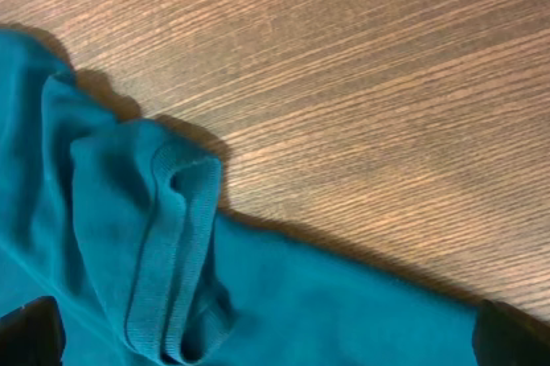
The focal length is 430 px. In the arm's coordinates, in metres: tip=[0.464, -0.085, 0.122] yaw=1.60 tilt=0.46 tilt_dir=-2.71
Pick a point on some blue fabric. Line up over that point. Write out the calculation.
Blue fabric: at (33, 198)
Where the gripper would land: (325, 228)
Error right in the image ~ -0.172 m
Error up in the image ~ 0.011 m
Image right, in the arm's axes = (cos(yaw), sin(yaw)) = (cos(1.60), sin(1.60)) = (-0.029, 1.000)
Image up, in the arm's axes = (-sin(yaw), cos(yaw)) = (-1.000, -0.029)
Move = error right * image right + error up * image up = -0.172 * (-0.029, 1.000) + 0.011 * (-1.000, -0.029) = (-0.006, -0.172) m
Goal = tip + move = (0.464, -0.085) + (-0.006, -0.172) = (0.458, -0.257) m
Distance to move = sqrt((-0.006)**2 + (-0.172)**2) = 0.172 m
Already lined up (within 0.02 m)? 0.172 >= 0.02, so no
